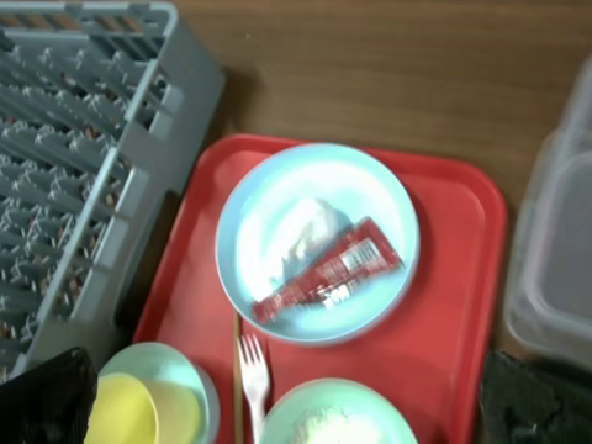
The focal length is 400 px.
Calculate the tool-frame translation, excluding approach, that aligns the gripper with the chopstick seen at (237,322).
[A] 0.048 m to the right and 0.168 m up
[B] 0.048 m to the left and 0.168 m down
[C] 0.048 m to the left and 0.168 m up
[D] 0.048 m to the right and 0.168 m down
B
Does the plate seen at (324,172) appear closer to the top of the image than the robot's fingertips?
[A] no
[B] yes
B
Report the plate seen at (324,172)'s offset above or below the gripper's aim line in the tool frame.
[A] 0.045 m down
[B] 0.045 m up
A
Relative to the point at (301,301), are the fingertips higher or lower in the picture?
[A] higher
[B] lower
B
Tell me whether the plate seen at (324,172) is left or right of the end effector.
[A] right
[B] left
A
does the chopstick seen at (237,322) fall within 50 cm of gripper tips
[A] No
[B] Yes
B
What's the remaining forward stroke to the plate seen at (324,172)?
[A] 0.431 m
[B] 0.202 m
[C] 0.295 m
C
